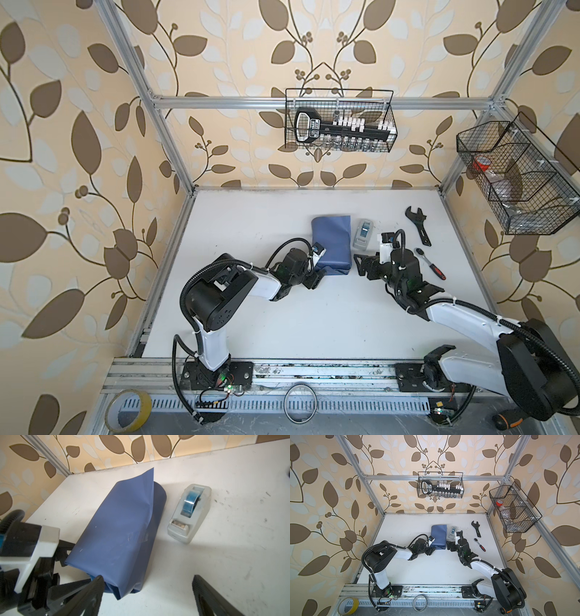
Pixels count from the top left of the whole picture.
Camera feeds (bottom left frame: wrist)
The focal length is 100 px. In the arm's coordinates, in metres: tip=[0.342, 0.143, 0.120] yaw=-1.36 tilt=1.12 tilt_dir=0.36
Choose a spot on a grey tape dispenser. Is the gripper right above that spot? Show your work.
Grey tape dispenser: at (188, 513)
Going straight down, the gripper lands at: (165, 590)
Offset right in the picture: about 0.065 m
Offset up in the picture: about 0.120 m
Picture right, in the arm's axes = (cos(yaw), sin(yaw)) = (cos(-1.36), sin(-1.36)) = (0.209, -0.978)
Picture up, in the arm's axes = (-sin(yaw), cos(yaw)) = (0.978, 0.209)
Move = offset right * picture right + offset up * picture up = 0.065 * (0.209, -0.978) + 0.120 * (0.978, 0.209) = (0.131, -0.038) m
Goal = tip + move = (0.342, 0.143) + (0.131, -0.038) = (0.473, 0.105) m
Length of the move = sqrt(0.131^2 + (-0.038)^2) = 0.136 m
Lined up (within 0.02 m)? 0.136 >= 0.02, so no
